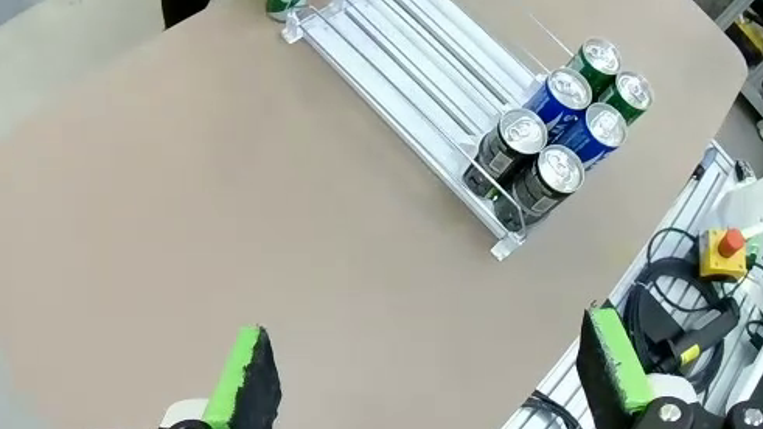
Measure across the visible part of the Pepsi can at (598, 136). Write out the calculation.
Real span ≈ 4.7 cm
Edges: (579, 119), (613, 150)
Span in the image = √((613 − 579)² + (150 − 119)²) = 46 px
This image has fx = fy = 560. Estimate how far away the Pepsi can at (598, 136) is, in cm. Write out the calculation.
Depth = focal length × real span ÷ span in the image = 560 × 4.7 ÷ 46 = 57.2 cm
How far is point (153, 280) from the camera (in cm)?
52.2
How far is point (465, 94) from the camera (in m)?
0.699
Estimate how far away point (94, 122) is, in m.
0.575
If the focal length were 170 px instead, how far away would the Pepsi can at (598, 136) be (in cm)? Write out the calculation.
Depth = focal length × real span ÷ span in the image = 170 × 4.7 ÷ 46 = 17.4 cm
